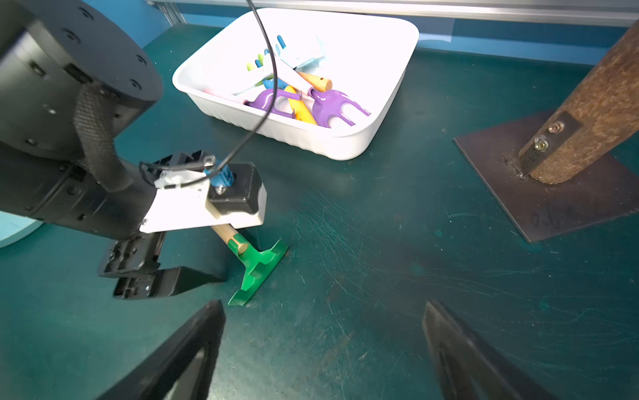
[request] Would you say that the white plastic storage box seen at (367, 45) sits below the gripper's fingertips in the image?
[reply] no
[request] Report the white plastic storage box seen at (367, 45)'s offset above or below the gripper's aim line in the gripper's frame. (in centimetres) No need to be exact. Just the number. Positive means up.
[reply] 13
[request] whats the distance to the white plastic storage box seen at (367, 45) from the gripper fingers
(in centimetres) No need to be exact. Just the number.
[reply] 43
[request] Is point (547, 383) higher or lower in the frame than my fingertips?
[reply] lower
